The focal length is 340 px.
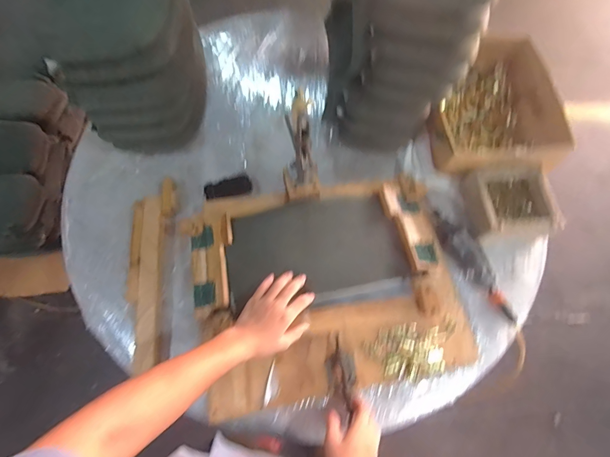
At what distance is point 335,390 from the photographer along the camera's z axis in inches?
25.63

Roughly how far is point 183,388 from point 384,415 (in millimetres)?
407

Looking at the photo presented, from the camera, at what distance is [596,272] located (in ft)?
5.345

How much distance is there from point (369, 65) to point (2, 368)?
1.777m

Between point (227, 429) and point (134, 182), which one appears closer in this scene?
point (227, 429)

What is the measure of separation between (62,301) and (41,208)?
1.476 feet

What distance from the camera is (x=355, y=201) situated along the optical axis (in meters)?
0.757

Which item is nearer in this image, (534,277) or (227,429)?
(227,429)

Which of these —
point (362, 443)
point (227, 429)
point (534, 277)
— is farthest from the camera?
point (534, 277)

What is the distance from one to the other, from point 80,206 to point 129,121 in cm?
24.3

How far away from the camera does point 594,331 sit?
155.9 cm

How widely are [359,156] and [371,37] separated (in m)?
0.297

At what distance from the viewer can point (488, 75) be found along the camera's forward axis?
992 mm

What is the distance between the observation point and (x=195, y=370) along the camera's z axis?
482 mm

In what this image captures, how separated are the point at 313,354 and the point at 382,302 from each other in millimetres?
174

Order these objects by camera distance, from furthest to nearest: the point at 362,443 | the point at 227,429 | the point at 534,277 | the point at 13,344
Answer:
the point at 13,344
the point at 534,277
the point at 227,429
the point at 362,443

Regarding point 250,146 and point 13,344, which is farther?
point 13,344

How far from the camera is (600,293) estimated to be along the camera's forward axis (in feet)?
5.206

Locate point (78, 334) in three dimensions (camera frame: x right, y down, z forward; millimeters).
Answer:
(-953, 447, 1438)

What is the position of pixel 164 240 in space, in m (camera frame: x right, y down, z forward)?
(-0.310, 0.027, 0.756)

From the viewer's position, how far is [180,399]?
0.449 meters

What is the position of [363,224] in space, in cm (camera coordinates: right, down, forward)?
(13.0, -0.9, 75.4)

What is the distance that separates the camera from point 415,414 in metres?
0.673
